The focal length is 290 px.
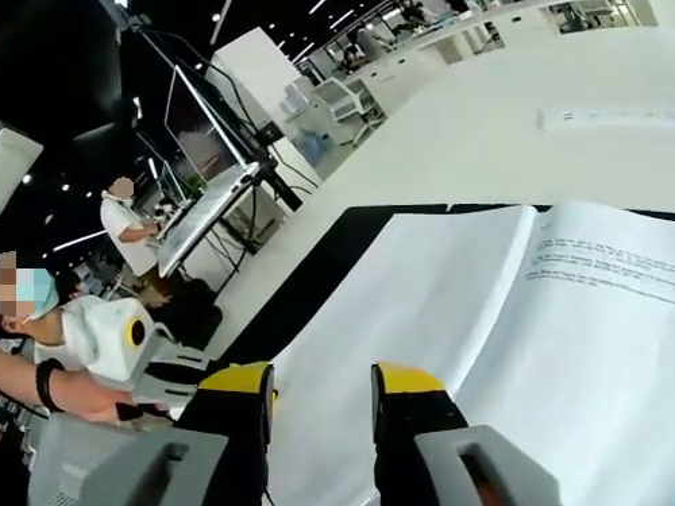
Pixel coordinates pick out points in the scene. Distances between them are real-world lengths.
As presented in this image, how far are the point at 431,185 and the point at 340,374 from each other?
25.0 cm

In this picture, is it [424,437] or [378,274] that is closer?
[424,437]

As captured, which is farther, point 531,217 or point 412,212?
point 412,212

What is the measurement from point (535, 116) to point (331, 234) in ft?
1.150

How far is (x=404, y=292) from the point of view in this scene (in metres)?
0.241

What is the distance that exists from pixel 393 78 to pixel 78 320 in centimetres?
279.4

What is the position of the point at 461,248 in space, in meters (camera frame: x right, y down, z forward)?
(0.107, -0.003, 0.230)

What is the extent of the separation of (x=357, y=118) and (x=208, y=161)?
289.9cm

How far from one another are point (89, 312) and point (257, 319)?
0.726ft

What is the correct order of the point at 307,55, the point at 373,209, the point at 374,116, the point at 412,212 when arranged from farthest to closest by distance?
the point at 307,55
the point at 374,116
the point at 373,209
the point at 412,212

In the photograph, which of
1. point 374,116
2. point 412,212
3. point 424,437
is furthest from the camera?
point 374,116

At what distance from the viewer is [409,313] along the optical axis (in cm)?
21.8

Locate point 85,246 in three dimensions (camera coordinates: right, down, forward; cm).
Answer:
(-465.4, -8.1, 375.4)

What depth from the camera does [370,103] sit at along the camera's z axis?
289.9 centimetres

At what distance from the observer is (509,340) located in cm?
14.2

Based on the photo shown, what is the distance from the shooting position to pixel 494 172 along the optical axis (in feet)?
0.911

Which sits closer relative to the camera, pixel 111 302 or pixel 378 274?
pixel 111 302

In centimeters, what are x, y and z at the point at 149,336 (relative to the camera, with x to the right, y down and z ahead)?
(-17.2, 8.0, 21.3)

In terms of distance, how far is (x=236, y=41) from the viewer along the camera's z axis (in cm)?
345.0

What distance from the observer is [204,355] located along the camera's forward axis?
9.62 inches

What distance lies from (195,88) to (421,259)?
1.482ft

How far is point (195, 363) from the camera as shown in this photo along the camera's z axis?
23.1cm

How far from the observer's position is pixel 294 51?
13.613 feet
